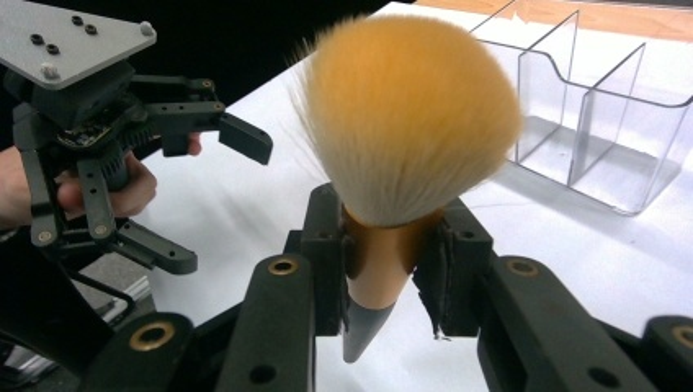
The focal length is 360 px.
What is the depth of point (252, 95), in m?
0.52
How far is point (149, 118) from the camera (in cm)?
21.8
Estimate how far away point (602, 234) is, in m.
0.23
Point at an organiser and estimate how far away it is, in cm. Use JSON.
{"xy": [605, 141], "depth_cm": 20.5}
